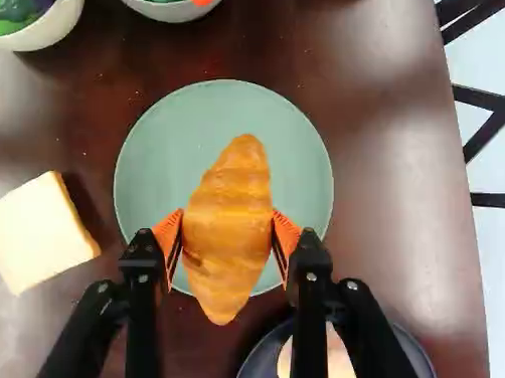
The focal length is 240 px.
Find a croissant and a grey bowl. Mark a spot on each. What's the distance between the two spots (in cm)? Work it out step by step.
Croissant: pixel (228, 231), depth: about 15.1 cm
Grey bowl: pixel (166, 11), depth: about 25.0 cm
Offset in the image plane: about 21.8 cm
Depth offset = 25.0 - 15.1 = 9.9 cm
Distance = sqrt(offset in the image plane^2 + depth offset^2) = sqrt(21.8^2 + 9.9^2) = 23.9 cm
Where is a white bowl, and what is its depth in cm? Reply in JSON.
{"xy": [60, 30], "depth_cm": 26.7}
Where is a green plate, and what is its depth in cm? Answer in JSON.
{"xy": [298, 141], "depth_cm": 28.9}
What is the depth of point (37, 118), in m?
0.297
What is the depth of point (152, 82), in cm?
30.0
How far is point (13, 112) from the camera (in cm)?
29.6
